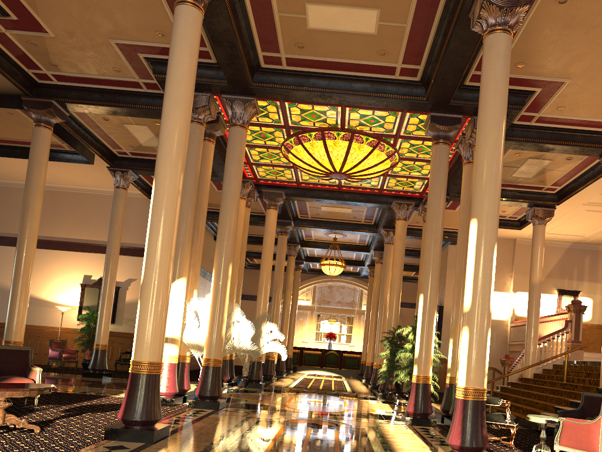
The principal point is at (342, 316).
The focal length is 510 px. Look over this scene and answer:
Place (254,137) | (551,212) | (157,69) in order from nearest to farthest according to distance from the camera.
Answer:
1. (157,69)
2. (254,137)
3. (551,212)

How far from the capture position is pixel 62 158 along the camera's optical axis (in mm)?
14275

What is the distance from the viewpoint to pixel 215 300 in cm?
950

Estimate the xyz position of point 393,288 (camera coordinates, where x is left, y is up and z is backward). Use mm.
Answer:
(-1534, 850, -15267)

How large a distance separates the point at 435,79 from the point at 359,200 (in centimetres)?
730

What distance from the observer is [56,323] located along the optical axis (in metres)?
17.8

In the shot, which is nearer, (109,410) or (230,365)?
(109,410)

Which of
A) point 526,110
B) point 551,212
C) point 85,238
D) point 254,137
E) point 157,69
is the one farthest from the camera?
point 85,238

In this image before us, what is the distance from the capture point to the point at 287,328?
22.7 m

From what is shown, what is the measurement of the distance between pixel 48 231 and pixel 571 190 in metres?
17.0

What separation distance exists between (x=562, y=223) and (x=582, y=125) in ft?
26.0

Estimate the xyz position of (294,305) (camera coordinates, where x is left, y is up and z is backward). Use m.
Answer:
(2.44, 0.63, -26.77)

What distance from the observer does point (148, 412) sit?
5.97m

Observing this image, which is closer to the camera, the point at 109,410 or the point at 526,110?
the point at 109,410

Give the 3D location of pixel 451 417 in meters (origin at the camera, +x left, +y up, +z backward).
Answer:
(-2.22, -1.99, -10.14)

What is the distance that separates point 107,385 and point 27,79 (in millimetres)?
6697

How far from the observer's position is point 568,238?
19.8 meters

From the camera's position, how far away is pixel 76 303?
58.4ft

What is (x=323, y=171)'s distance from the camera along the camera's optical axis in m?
12.6

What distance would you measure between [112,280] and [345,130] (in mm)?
7788

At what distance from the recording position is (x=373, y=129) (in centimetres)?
1131

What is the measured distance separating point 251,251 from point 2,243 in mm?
11557

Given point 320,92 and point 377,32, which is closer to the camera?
point 377,32
